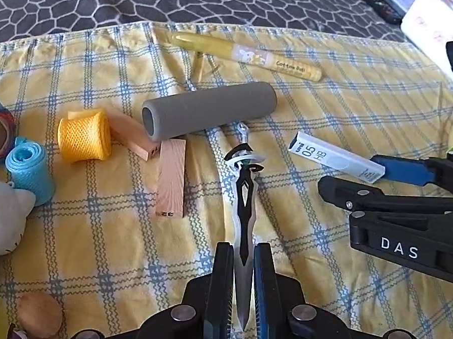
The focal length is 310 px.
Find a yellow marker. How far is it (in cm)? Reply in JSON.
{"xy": [212, 45], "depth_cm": 26.0}
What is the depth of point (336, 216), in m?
0.209
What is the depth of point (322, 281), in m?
0.179
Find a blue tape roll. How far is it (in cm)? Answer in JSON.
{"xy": [24, 163], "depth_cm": 13.7}
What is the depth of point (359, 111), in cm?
28.5
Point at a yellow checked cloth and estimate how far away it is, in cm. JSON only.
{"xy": [94, 247], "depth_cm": 15.6}
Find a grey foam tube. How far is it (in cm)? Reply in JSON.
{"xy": [173, 116], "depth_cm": 18.4}
